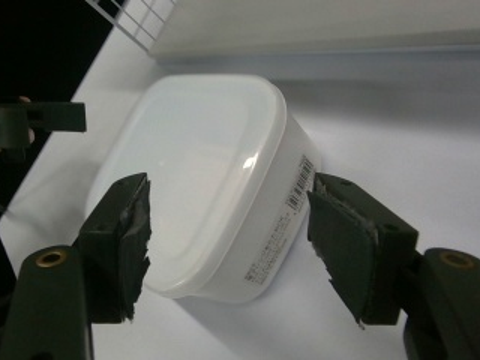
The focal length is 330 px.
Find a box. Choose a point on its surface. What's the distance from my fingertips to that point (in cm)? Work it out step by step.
Where the fingertips would meet: pixel (227, 198), depth: about 11.2 cm
Box: pixel (207, 164), depth: about 15.7 cm
Ahead = object depth - fingertip depth = 15.7 - 11.2 = 4.5 cm
Right of the fingertips: about -0.6 cm
Down from the fingertips: about -1.4 cm
Distance = sqrt(ahead^2 + right^2 + down^2) = sqrt(4.5^2 + (-0.6)^2 + (-1.4)^2) = 4.8 cm
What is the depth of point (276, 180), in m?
0.153
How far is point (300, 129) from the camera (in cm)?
16.4
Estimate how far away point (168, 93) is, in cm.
20.4
